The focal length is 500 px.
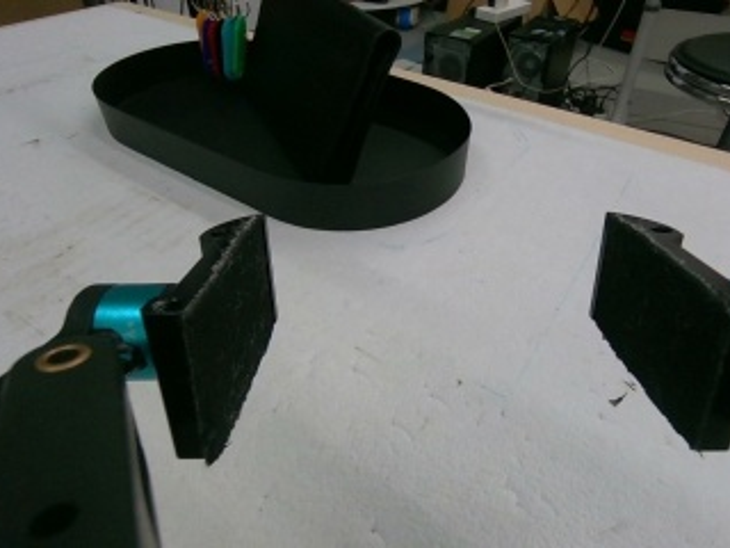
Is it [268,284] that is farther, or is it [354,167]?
[354,167]

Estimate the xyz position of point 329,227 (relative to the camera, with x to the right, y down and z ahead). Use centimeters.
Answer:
(-1.9, -2.6, 27.6)

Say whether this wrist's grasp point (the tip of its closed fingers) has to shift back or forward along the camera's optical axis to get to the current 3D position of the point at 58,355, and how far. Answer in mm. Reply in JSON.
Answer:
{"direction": "back", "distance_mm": 38}

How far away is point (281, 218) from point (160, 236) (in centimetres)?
6.6

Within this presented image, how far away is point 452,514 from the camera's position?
0.159m

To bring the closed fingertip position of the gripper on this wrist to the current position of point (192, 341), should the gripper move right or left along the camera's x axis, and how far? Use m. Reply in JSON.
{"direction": "left", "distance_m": 0.042}

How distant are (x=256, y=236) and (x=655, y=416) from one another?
6.51 inches

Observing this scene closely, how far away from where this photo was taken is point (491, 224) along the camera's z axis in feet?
0.912

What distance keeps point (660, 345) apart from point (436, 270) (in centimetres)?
16.4

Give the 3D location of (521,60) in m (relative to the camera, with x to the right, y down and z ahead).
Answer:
(0.514, -0.700, 1.591)

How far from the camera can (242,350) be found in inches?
3.84

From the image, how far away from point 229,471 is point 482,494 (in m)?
0.087

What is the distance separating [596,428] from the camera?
18.0 cm

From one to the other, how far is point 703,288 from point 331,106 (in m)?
0.251

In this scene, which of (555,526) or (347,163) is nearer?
(555,526)

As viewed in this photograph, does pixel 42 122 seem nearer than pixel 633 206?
No

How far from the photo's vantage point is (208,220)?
0.943 ft

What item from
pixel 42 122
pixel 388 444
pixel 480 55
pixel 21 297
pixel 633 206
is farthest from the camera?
pixel 480 55

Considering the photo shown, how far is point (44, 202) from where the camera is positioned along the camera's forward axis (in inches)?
12.05

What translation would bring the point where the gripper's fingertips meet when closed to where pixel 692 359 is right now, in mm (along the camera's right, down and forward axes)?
(38, 8, -34)

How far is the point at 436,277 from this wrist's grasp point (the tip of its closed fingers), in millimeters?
136

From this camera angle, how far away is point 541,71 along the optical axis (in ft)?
5.148

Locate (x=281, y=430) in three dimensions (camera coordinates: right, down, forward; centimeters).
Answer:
(-3.0, 5.8, 18.5)

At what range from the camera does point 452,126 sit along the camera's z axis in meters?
0.340

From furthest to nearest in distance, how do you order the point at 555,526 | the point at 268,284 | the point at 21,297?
the point at 21,297, the point at 555,526, the point at 268,284

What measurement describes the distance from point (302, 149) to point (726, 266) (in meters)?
0.253

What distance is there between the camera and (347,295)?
23.9 cm
